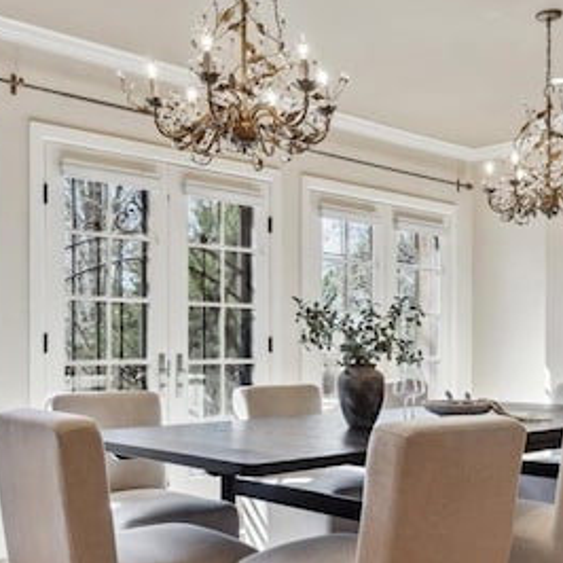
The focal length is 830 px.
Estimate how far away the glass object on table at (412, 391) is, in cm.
376.0
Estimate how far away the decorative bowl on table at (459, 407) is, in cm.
347.1
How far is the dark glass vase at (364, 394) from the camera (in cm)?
321.3
